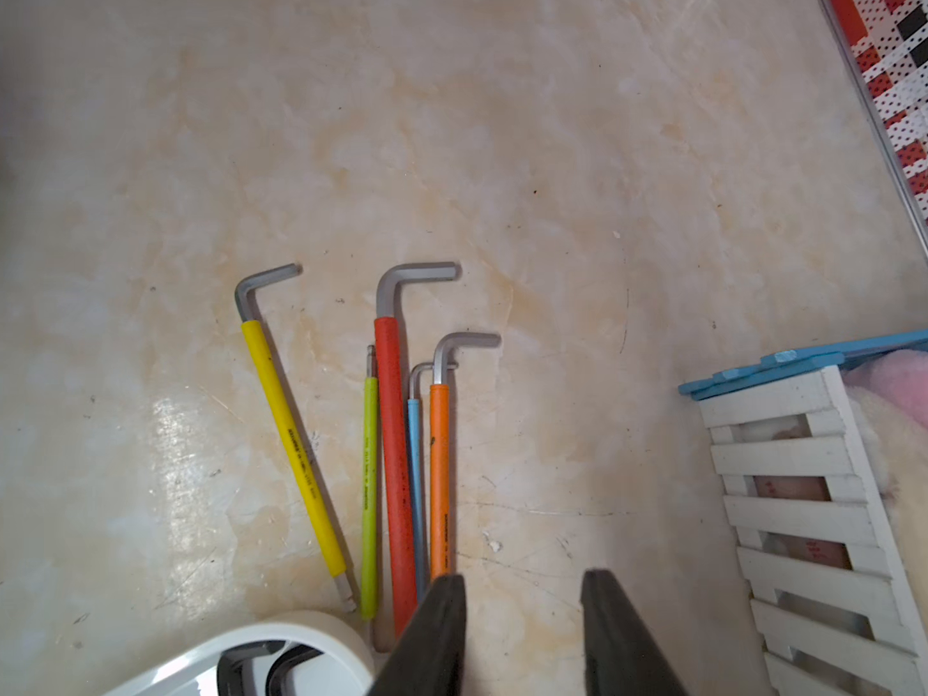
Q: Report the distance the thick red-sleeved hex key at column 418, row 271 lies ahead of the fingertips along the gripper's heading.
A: 20.8 centimeters.
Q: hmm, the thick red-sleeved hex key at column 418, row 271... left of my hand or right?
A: Left.
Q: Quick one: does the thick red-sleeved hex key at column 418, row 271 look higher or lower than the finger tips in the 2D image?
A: Higher.
